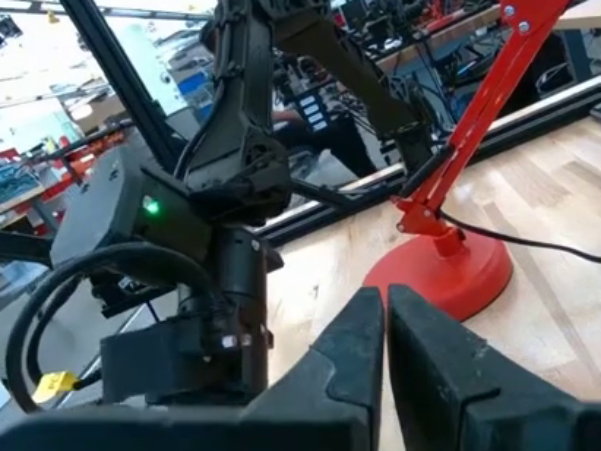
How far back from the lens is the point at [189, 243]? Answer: Approximately 282 millimeters.
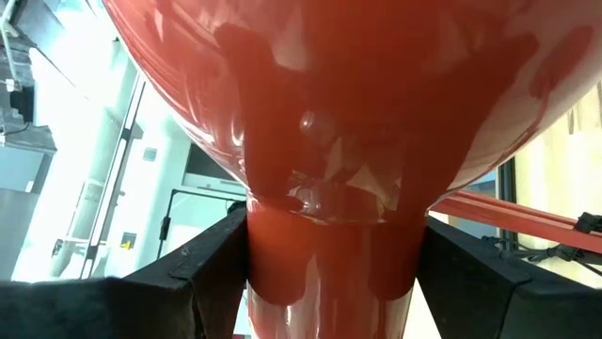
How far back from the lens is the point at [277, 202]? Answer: Approximately 71 millimeters.
